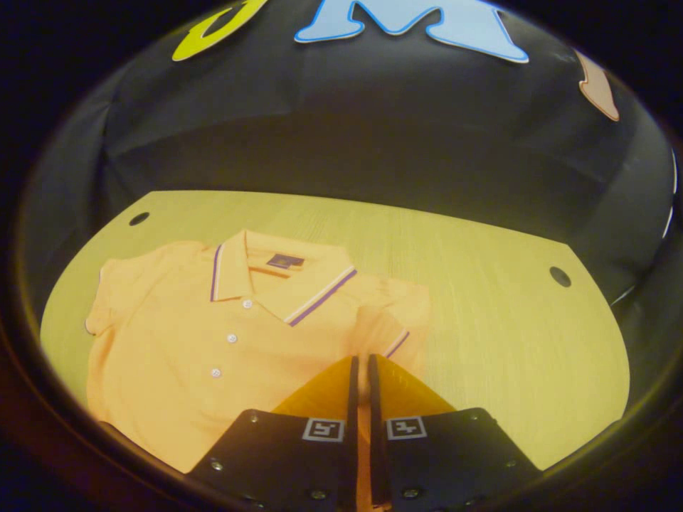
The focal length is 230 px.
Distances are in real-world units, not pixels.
Now find how far point (250, 120) is from point (318, 232).
Answer: 262 mm
Note to self: check how much farther point (335, 301) is from the camera than point (278, 368).
Answer: 57 mm
How far off is point (318, 232) from whoever took this picture?
Answer: 321 mm
Say which is more distant from the camera: point (304, 412) or point (250, 120).
Answer: Point (250, 120)
closer one? point (459, 342) / point (407, 262)
Answer: Point (459, 342)
How much is the distance from point (335, 301) to point (459, 342)?
Answer: 135 mm
